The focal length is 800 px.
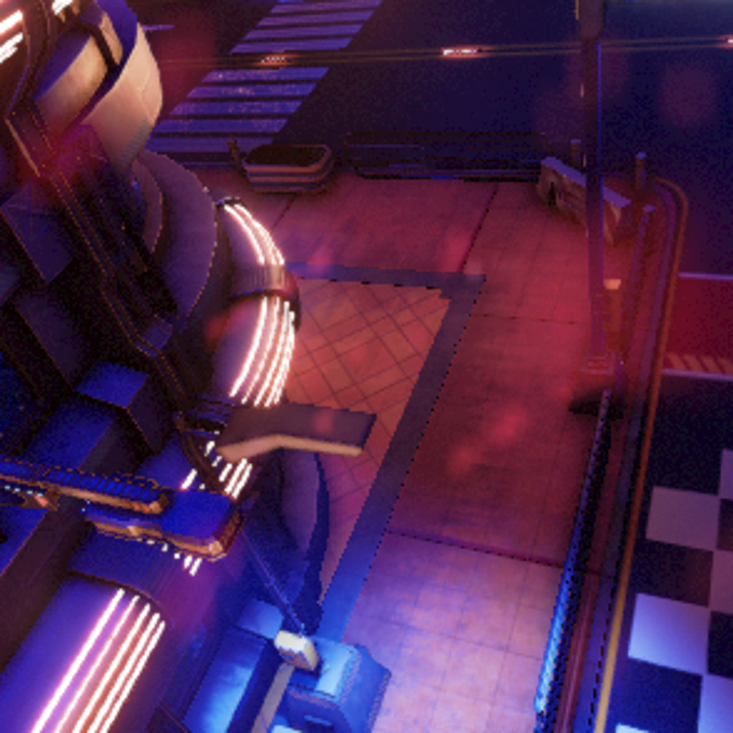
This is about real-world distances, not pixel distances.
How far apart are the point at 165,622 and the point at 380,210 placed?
42.7 ft

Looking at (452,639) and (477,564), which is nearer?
(452,639)

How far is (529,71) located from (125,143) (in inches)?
693

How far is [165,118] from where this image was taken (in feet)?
82.8

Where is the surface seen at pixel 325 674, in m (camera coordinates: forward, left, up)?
(9.94, 0.50, -3.78)

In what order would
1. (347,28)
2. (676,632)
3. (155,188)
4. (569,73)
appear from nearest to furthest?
(155,188) → (676,632) → (569,73) → (347,28)

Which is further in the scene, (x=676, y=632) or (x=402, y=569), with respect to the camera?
(x=402, y=569)

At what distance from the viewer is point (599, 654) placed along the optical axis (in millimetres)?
10405

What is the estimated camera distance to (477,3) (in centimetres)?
2636

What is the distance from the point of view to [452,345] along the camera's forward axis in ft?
49.1

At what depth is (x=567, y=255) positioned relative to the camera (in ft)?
52.7

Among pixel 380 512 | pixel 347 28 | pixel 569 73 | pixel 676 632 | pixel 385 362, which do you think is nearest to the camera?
pixel 676 632

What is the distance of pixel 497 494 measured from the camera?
12.4 meters

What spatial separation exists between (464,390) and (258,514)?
5.54 metres

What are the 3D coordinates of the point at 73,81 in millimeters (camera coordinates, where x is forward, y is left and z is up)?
(6827, 2510, 2456)

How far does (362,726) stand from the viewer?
33.4 ft

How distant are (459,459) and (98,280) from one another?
25.0ft

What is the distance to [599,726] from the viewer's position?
32.8 ft

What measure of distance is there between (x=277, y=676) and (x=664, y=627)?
208 inches

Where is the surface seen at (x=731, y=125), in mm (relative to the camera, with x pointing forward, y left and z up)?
(18325, -8529, 5635)

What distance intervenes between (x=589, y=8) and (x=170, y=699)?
964cm

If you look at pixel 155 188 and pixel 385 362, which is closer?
pixel 155 188

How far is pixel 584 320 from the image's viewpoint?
578 inches
